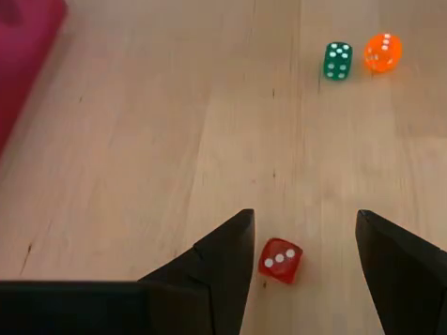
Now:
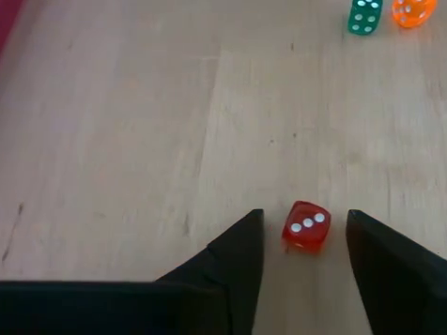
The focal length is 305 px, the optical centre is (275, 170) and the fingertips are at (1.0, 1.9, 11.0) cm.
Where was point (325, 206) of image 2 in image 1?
[297, 241]
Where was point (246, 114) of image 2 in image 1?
[231, 157]
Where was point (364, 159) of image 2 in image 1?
[338, 196]
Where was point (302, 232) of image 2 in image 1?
[275, 267]
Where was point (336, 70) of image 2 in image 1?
[313, 114]
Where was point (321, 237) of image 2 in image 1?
[293, 271]
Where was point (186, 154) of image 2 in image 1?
[176, 195]
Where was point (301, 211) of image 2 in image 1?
[274, 248]
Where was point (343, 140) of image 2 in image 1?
[318, 178]
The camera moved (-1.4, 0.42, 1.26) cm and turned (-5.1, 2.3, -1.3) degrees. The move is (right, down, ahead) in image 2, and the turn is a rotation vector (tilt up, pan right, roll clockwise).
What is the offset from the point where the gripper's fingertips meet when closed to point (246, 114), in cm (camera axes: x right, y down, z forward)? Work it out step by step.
In image 1: (231, 157)
Lens distortion: small
Without the rotation = (231, 157) rotated by (5.1, -2.3, 1.3) degrees = (219, 128)
Disparity in x = 219 - 246 = -27 px
Pixels from centre = 219 - 275 = -56 px
Depth = (focal length * move right - pixels from centre * move ahead) / disparity = (305 * (-1.4) - (-56) * 1.26) / (-27) = (-427 - (-70.56)) / (-27) = -356.44 / (-27) = 13.2 cm
Right of the camera = (x - centre x) * depth / focal length = (246 - 275) * 13.2 / 305 = -1.3 cm
Down from the camera = (y - centre y) * depth / focal length = (114 - 170) * 13.2 / 305 = -2.4 cm
Offset = (right, down, depth) - fingertips = (-1.3, -2.4, 13.2) - (1.0, 1.9, 11.0) = (-2.3, -4.3, 2.2) cm
Would closing now pinch that exact spot? no
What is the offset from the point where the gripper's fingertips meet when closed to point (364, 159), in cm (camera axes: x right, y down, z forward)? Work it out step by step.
In image 1: (338, 196)
Lens distortion: small
Without the rotation = (338, 196) rotated by (5.1, -2.3, 1.3) degrees = (325, 170)
Disparity in x = 325 - 364 = -39 px
Pixels from centre = 325 - 275 = 50 px
Depth = (focal length * move right - pixels from centre * move ahead) / disparity = (305 * (-1.4) - 50 * 1.26) / (-39) = (-427 - 63) / (-39) = -490 / (-39) = 12.6 cm
Right of the camera = (x - centre x) * depth / focal length = (364 - 275) * 12.6 / 305 = 3.7 cm
Down from the camera = (y - centre y) * depth / focal length = (159 - 170) * 12.6 / 305 = -0.5 cm
Offset = (right, down, depth) - fingertips = (3.7, -0.5, 12.6) - (1.0, 1.9, 11.0) = (2.7, -2.4, 1.6) cm
Would closing now pinch that exact spot? no
